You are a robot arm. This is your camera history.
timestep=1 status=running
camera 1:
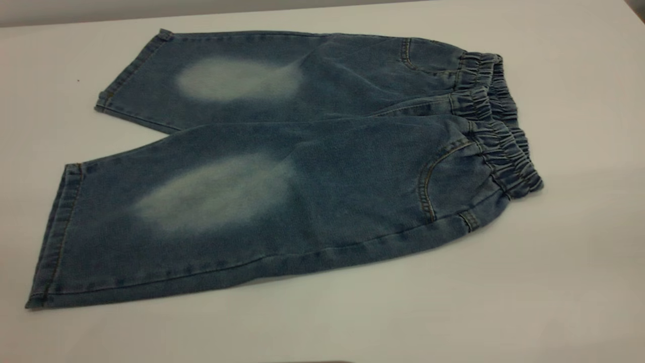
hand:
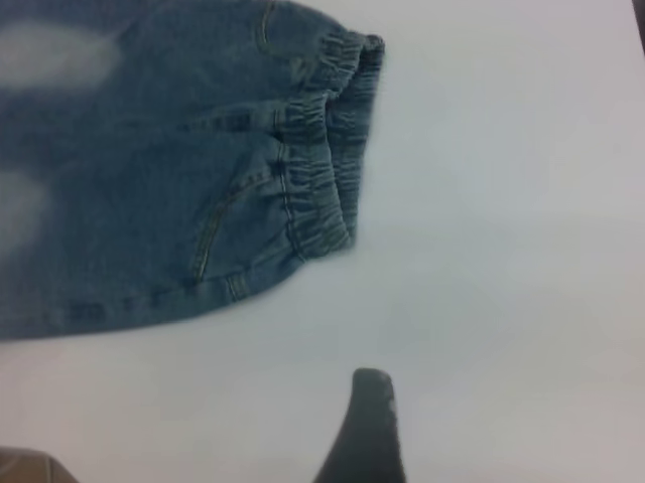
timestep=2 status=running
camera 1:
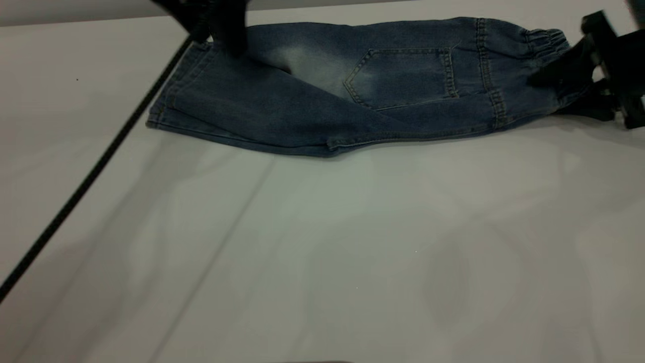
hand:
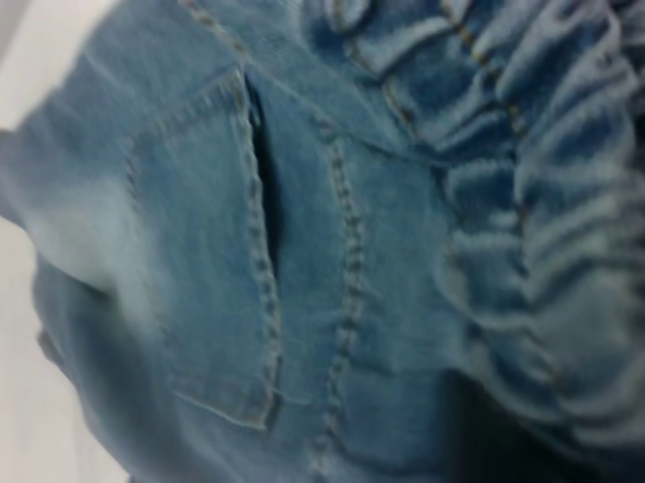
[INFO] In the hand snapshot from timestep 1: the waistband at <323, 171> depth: 50.2 centimetres
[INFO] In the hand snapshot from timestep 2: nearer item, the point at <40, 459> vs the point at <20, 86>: the point at <20, 86>
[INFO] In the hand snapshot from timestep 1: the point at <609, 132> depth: 49.5 centimetres
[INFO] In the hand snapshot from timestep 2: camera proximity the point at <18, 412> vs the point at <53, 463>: the point at <53, 463>
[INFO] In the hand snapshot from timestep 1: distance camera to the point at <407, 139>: 51.6 centimetres
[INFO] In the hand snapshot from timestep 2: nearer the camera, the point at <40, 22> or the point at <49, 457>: the point at <40, 22>
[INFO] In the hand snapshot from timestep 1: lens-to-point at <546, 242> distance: 45.5 centimetres
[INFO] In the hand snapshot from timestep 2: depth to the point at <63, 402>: 51.9 centimetres
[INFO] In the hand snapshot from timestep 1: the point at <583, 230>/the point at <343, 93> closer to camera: the point at <583, 230>
